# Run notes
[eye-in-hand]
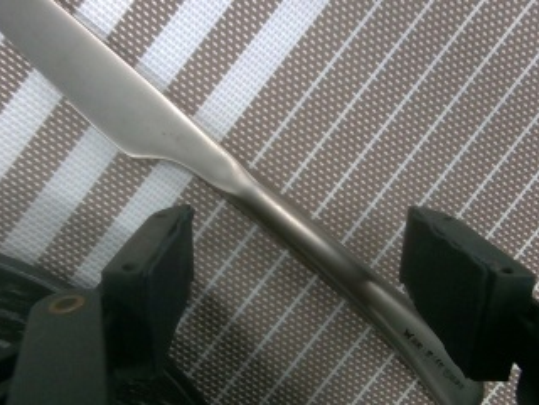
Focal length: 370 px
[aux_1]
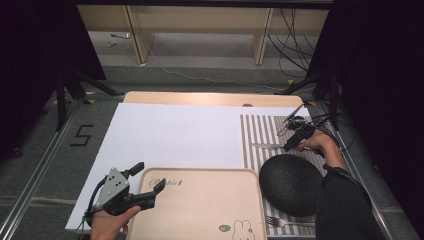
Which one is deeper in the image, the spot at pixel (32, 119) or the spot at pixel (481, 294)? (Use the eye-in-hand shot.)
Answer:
It's the spot at pixel (32, 119).
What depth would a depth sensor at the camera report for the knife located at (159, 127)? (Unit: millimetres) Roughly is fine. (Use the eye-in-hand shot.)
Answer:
Close to 111 mm.
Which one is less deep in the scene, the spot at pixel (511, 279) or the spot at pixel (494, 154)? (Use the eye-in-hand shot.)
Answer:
Closer: the spot at pixel (511, 279)
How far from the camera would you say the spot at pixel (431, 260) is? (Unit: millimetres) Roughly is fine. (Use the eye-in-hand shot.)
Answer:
It's roughly 82 mm from the lens.
